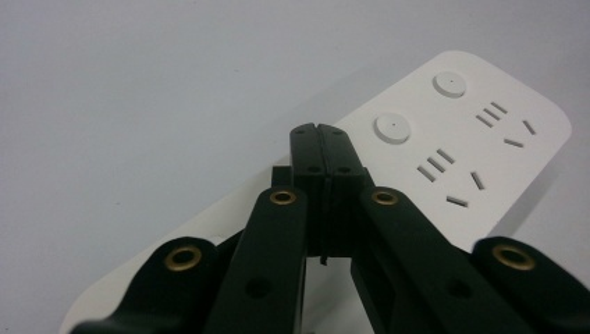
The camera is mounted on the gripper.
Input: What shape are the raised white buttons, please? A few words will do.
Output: Round, like short discs
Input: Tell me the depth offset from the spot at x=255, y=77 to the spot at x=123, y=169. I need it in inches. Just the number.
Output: -1.5
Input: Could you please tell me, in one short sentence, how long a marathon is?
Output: A marathon is about 42.2 kilometres long.
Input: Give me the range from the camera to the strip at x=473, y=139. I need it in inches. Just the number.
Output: 4.8
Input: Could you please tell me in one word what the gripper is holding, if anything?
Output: Nothing
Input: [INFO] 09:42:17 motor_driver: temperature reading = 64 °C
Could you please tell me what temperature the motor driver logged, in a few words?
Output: 64 °C
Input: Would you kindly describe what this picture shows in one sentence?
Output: A black gripper with its jaws together is seen in front of a white power strip lying on a plain, pale surface.
